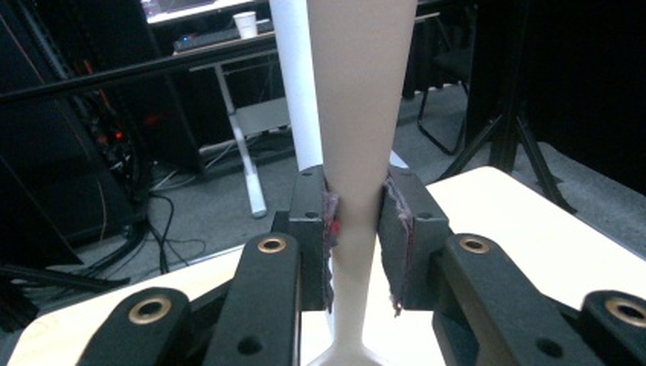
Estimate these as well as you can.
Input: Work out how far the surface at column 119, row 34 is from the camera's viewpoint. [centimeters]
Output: about 156.0 cm
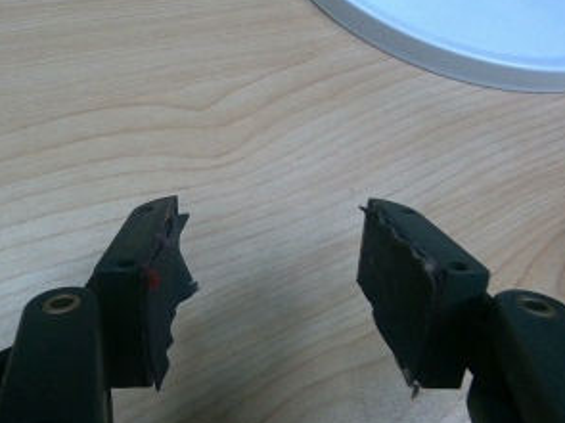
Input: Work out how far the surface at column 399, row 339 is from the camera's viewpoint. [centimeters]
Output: about 8.7 cm
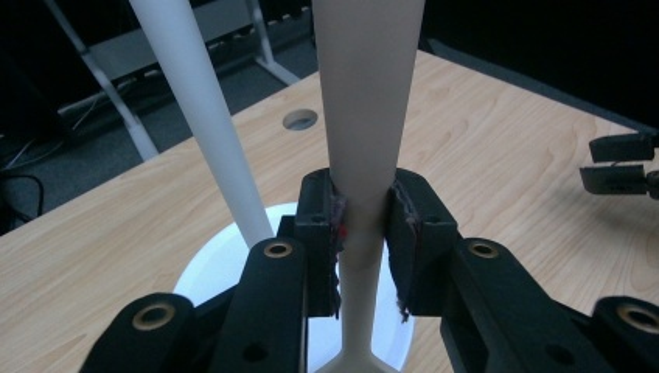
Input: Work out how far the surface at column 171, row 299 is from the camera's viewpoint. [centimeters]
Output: about 6.1 cm
